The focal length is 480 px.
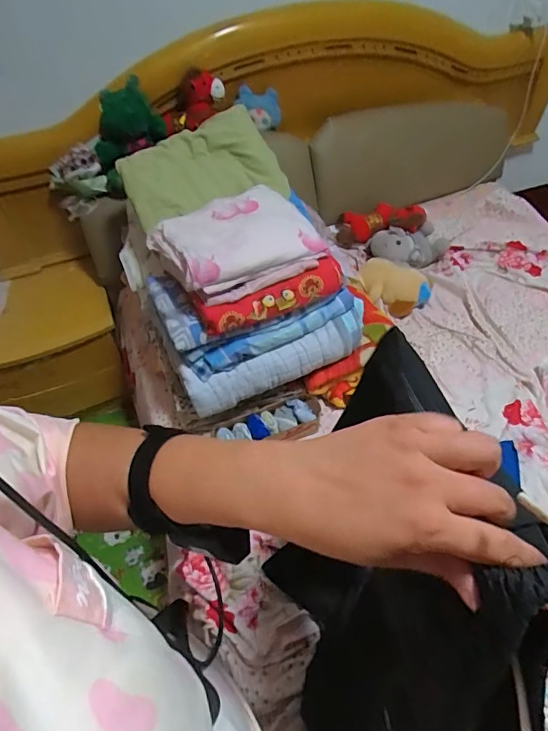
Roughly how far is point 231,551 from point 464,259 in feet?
5.41

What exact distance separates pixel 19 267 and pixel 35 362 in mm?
416

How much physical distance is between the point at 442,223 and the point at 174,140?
1.09 m

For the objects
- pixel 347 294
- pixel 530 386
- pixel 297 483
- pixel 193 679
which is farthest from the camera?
pixel 530 386

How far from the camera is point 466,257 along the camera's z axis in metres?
1.76

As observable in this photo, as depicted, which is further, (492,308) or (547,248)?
(547,248)

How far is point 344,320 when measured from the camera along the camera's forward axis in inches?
46.82

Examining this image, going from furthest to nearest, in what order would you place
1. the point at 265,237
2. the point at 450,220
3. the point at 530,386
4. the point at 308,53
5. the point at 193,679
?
the point at 450,220, the point at 308,53, the point at 530,386, the point at 265,237, the point at 193,679

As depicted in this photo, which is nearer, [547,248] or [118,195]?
[118,195]

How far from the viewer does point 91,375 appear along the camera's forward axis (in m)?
1.71

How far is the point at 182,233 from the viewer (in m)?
1.13

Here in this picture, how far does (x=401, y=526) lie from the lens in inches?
9.96

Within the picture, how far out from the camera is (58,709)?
9.54 inches

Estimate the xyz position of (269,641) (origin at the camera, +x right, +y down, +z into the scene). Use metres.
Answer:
(-0.009, 0.532, 0.921)

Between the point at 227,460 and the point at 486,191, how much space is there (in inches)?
82.88

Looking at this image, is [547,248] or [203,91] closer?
[203,91]

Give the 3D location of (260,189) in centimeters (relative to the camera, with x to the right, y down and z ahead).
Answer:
(-3.4, -44.4, 120.8)

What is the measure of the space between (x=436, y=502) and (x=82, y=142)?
5.372 feet

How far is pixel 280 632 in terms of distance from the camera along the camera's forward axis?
0.93 metres

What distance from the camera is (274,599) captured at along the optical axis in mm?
972

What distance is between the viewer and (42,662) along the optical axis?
0.801 ft

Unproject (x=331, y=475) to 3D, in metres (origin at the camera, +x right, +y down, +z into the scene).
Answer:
(0.033, 0.063, 0.273)

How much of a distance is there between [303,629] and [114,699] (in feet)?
2.55
